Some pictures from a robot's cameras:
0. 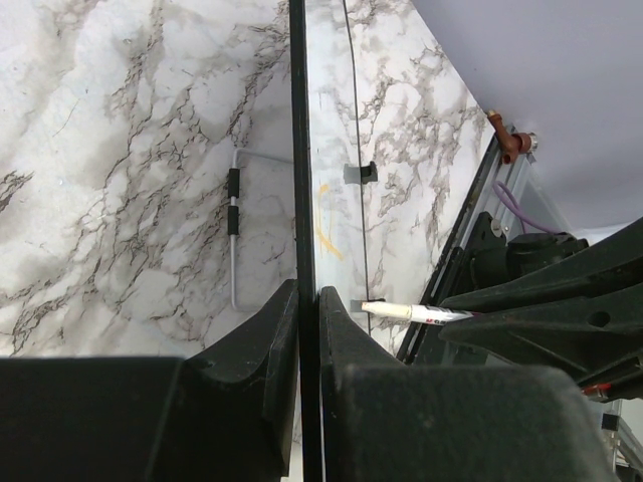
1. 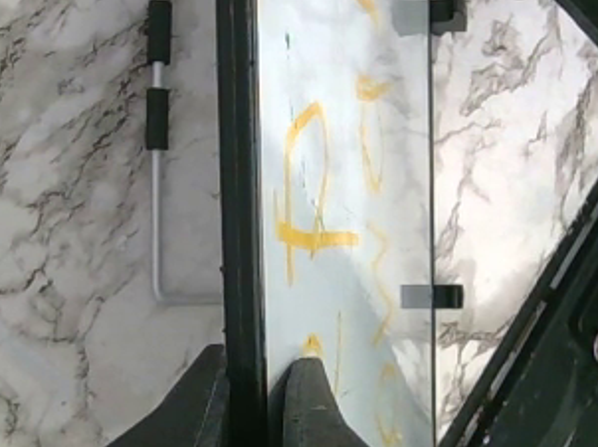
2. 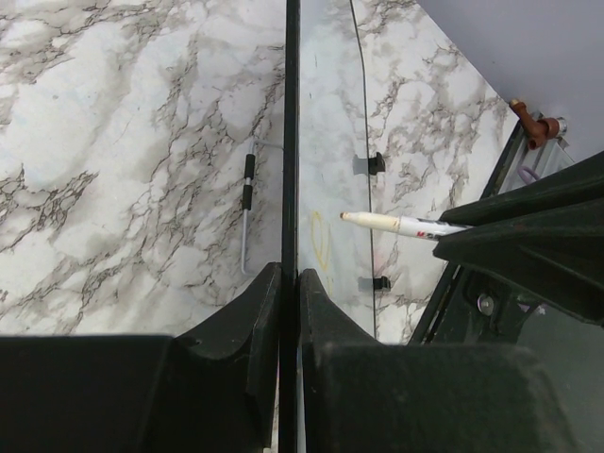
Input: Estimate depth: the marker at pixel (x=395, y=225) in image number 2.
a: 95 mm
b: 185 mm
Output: b: 185 mm
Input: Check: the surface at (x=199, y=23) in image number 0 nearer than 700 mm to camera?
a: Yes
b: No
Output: a: Yes
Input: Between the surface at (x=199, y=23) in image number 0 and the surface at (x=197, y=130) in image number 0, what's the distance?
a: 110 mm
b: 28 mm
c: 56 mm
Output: a: 110 mm
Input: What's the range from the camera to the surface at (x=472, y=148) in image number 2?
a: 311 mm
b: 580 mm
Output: b: 580 mm
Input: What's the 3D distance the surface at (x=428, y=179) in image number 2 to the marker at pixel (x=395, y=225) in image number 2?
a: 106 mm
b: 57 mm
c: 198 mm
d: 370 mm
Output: d: 370 mm
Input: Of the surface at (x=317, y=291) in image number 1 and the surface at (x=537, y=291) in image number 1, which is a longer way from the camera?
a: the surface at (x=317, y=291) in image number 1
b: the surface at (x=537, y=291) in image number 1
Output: b: the surface at (x=537, y=291) in image number 1
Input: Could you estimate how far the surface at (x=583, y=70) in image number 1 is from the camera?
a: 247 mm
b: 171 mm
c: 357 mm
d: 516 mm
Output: d: 516 mm
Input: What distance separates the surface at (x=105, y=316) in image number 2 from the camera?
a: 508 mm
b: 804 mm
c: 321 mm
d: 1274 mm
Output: c: 321 mm
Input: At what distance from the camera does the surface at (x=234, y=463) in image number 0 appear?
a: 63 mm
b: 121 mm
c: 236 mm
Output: a: 63 mm
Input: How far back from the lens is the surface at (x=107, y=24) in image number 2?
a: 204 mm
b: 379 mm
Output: b: 379 mm
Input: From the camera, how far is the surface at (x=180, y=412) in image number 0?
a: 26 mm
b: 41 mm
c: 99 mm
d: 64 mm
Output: b: 41 mm
